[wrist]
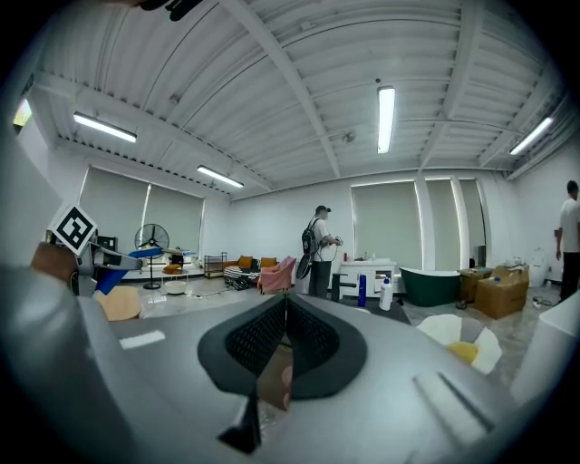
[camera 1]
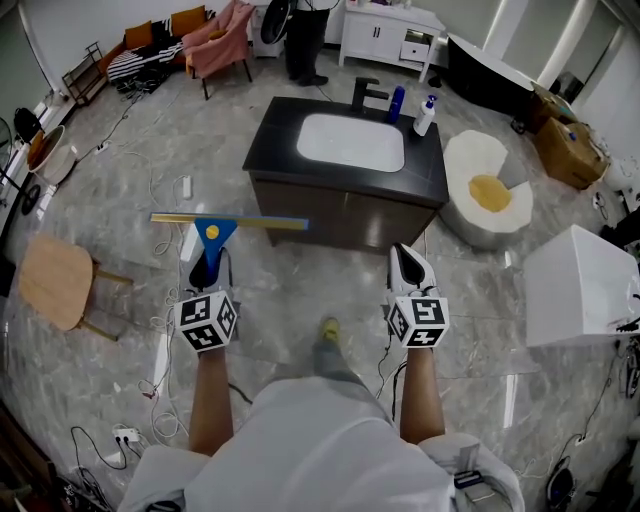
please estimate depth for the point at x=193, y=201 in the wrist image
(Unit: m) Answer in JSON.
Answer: {"estimate_m": 3.41}
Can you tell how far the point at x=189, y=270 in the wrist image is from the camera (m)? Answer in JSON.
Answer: {"estimate_m": 3.14}
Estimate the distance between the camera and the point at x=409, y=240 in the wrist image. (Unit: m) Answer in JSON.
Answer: {"estimate_m": 2.23}
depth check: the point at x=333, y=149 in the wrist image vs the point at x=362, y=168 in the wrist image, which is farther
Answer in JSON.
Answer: {"estimate": "point at x=362, y=168 in the wrist image"}
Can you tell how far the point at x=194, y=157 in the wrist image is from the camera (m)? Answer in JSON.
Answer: {"estimate_m": 2.20}
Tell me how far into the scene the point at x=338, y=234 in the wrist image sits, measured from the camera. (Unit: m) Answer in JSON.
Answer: {"estimate_m": 2.85}
